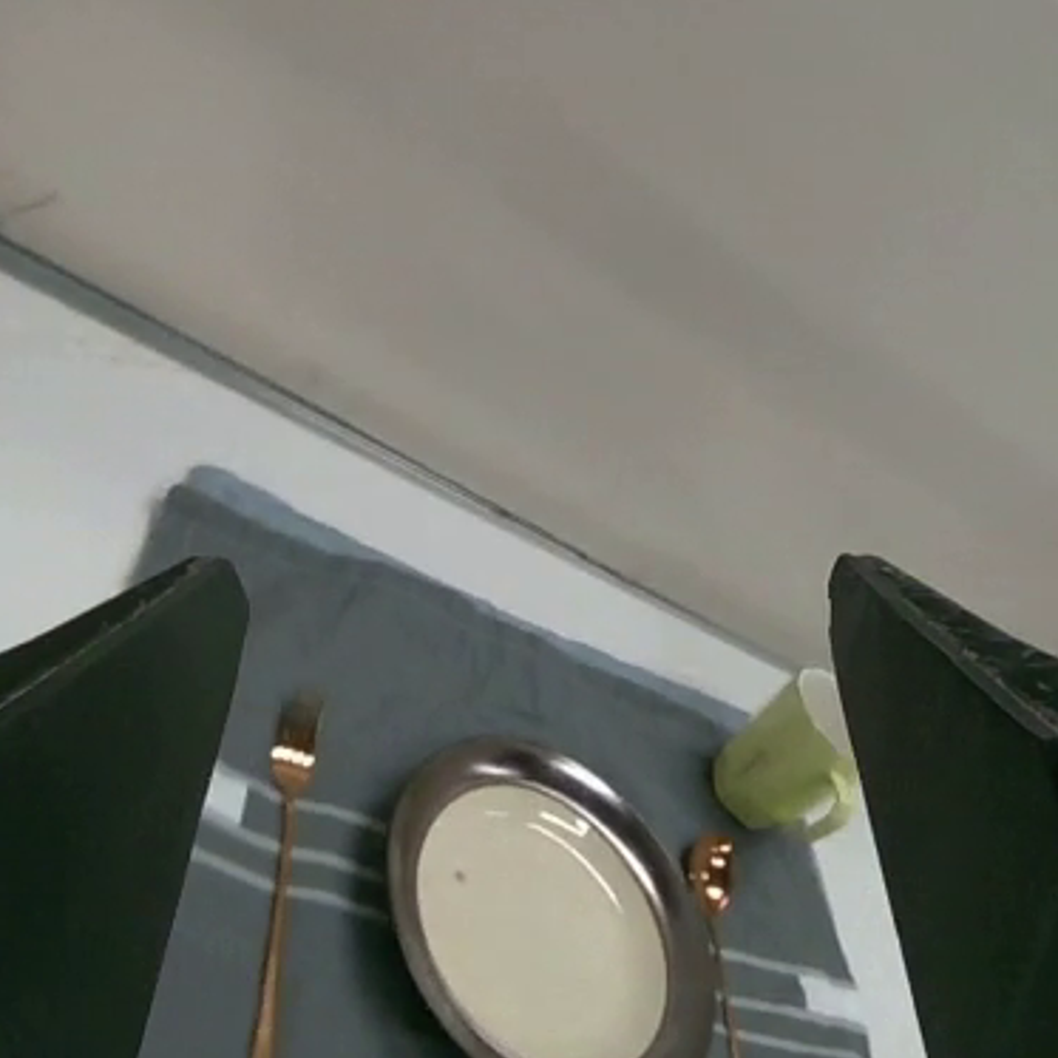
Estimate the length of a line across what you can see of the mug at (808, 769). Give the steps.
Real span ≈ 9.5 cm
Opposite edges: (755, 716), (853, 815)
Span in the image = √((853 - 755)² + (815 - 716)²) = 139 px
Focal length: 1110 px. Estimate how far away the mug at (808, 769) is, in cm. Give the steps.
Depth = focal length · real span / span in the image = 1110 · 9.5 / 139 = 75.9 cm
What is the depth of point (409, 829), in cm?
59.7
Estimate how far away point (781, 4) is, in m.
0.722
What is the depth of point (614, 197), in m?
0.791
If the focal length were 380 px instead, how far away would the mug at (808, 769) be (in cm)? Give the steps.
Depth = focal length · real span / span in the image = 380 · 9.5 / 139 = 26.0 cm
